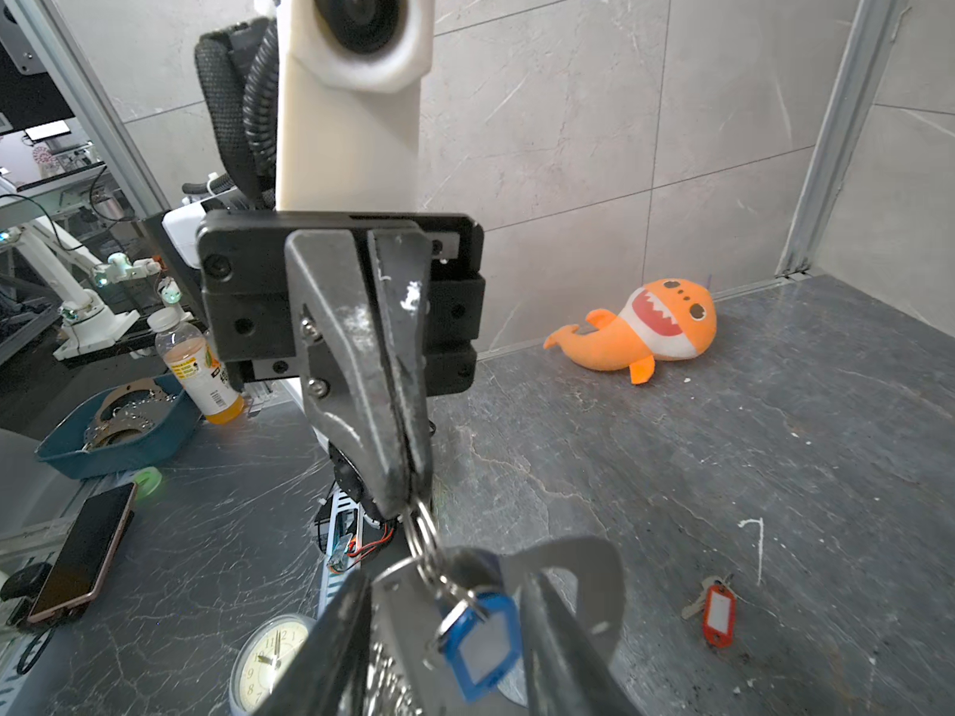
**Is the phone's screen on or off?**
The phone's screen is off.

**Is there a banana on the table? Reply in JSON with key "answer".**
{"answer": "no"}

**Compute the x-y correction (tool frame, no approach) needed to point the gripper at the red-tagged key at pixel column 717, row 610. Measure in millimeters. No need to be exact. Return JSON. Positive means right and down.**
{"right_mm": 244, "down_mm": 258}

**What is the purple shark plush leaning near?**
It's orange, not purple; near the wall.

